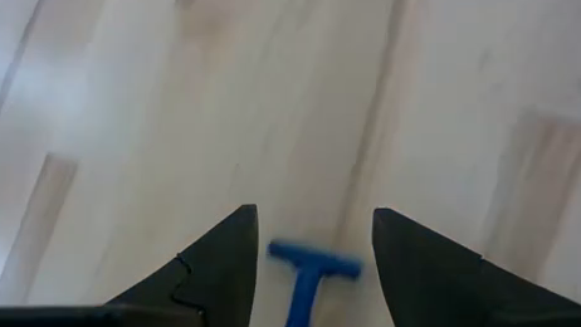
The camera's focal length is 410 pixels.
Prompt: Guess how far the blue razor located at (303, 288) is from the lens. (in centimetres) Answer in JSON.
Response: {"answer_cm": 17.1}

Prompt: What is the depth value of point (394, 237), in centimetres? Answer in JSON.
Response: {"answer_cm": 9.0}

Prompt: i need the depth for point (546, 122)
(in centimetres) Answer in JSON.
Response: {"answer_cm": 16.9}

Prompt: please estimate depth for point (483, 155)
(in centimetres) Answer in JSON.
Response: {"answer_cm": 17.2}

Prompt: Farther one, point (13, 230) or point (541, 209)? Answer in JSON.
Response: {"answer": "point (13, 230)"}

